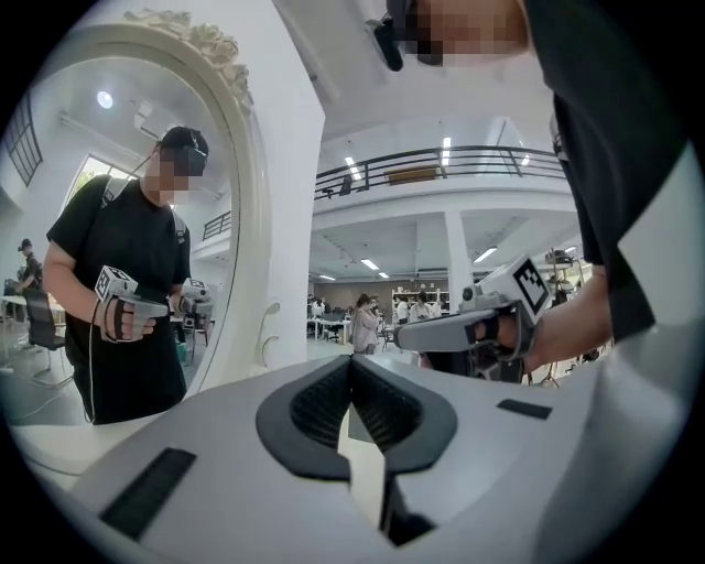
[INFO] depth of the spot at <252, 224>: 0.240 metres
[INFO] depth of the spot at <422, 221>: 2.302 metres
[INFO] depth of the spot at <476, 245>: 3.154 metres
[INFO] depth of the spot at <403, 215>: 2.110 metres
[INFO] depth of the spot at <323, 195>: 2.901 metres
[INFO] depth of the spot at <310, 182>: 0.491 metres
